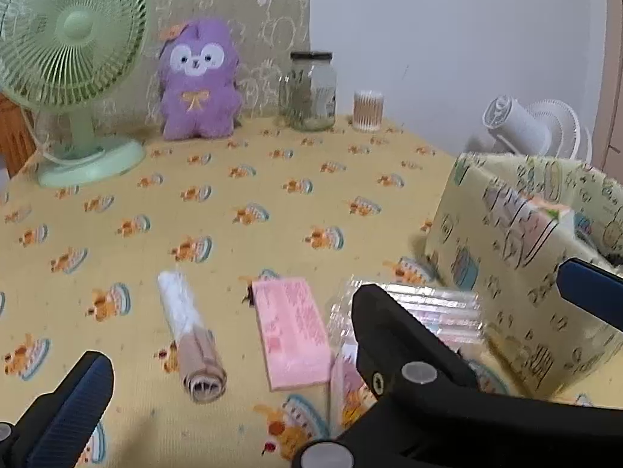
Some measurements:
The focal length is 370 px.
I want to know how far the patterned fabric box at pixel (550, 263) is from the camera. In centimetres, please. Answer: Maybe 15.3 centimetres.
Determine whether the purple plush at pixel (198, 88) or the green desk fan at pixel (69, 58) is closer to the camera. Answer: It's the green desk fan.
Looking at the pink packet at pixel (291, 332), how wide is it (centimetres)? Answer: Approximately 4.1 centimetres.
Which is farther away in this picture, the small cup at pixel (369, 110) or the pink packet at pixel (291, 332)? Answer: The small cup is more distant.
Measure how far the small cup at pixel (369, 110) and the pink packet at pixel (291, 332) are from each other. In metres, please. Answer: Roughly 0.523 metres.
